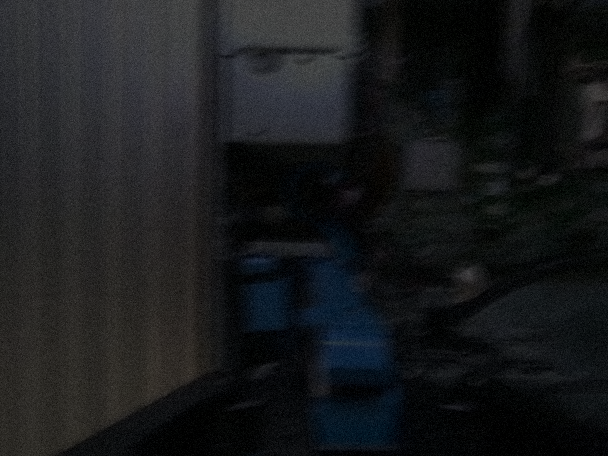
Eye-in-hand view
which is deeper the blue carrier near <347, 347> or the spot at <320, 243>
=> the spot at <320, 243>
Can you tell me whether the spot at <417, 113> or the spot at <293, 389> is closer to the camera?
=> the spot at <293, 389>
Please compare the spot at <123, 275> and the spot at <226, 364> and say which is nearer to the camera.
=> the spot at <226, 364>
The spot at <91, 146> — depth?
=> 0.351 m
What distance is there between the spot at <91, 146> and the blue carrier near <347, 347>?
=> 0.344 m
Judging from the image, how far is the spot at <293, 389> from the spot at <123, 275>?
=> 0.305 m
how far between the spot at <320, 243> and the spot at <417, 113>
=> 0.188 m
